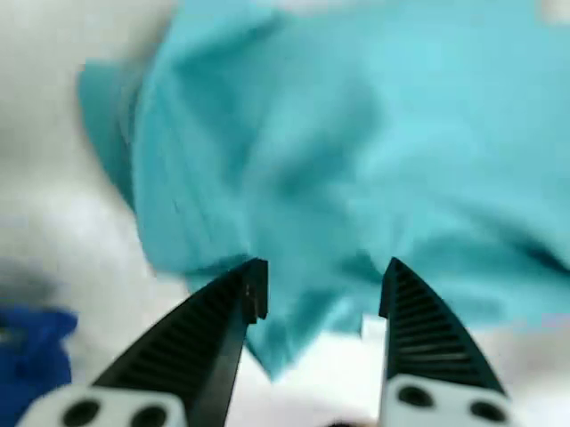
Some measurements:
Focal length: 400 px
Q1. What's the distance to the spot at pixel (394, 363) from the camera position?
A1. About 8.5 cm.

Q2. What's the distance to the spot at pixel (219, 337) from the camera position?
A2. About 9.7 cm.

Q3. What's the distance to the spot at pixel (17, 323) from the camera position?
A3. About 13.1 cm.

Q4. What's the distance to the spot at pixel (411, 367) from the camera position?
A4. About 8.3 cm.

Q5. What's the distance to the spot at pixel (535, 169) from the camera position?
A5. About 14.7 cm.

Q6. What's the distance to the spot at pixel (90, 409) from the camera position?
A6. About 7.3 cm.

